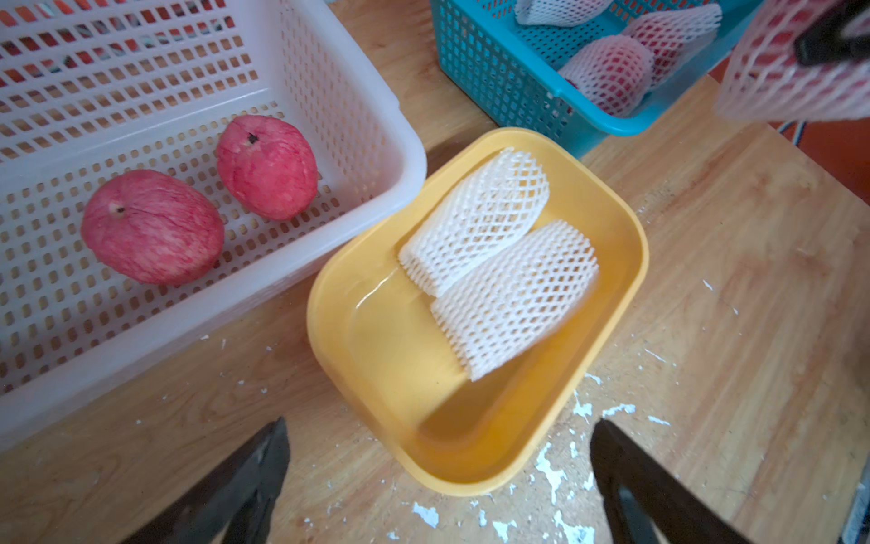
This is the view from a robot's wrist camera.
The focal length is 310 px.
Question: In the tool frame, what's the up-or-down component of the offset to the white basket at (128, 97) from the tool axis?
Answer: Approximately 89 millimeters up.

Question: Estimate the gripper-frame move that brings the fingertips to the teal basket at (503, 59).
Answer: 56 millimeters right, 117 millimeters up and 256 millimeters forward.

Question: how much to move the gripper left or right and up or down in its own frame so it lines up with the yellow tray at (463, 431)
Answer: Move 18 millimeters right and 120 millimeters down.

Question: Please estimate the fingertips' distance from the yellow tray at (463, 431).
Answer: The yellow tray is 150 millimeters away.

